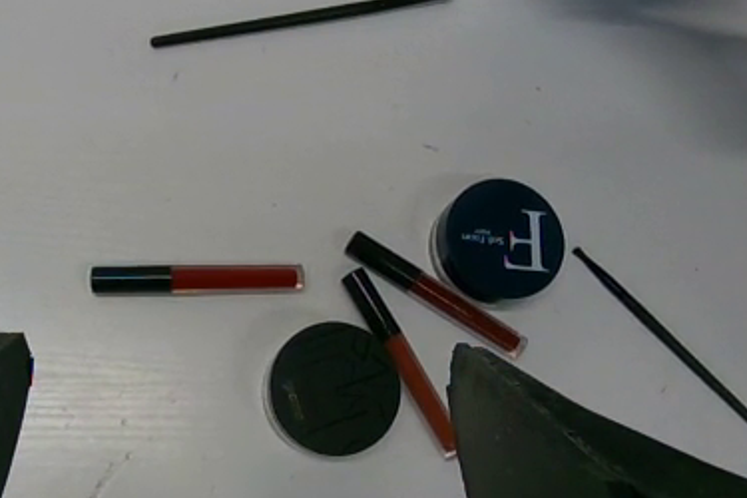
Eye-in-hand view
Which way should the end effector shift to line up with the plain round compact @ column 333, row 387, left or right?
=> right
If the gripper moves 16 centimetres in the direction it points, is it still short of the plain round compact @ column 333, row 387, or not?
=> no
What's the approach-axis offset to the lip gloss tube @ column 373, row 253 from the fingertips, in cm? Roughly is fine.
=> 18 centimetres
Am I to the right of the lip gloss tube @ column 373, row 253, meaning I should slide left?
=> no
